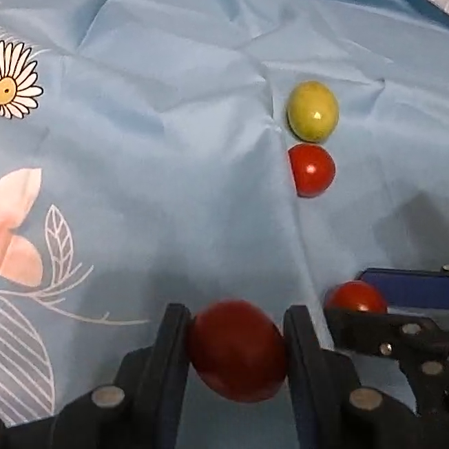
[request] If the yellow fruit at <310, 108> and the red tomato at <234, 347> were towed in a line straight toward the camera, would the red tomato at <234, 347> be in front?
A. yes
B. no
[reply] A.
[request] Would the red tomato at <234, 347> need a longer hook than the yellow fruit at <310, 108> to pull it in to the camera?
A. yes
B. no
[reply] B.
[request] Suppose the yellow fruit at <310, 108> and a cup placed at the exact middle of the image trade positions. Which way does the yellow fruit at <310, 108> travel, left or right?
A. right
B. left
[reply] B.
[request] If paper is unrolled rightward across the image from beyond both, which of the red tomato at <234, 347> or the yellow fruit at <310, 108> vanishes under it first?
A. the red tomato
B. the yellow fruit
[reply] A.
[request] If the camera pans right, will the blue cloth at <77, 127> drift toward the middle of the frame?
A. no
B. yes
[reply] A.
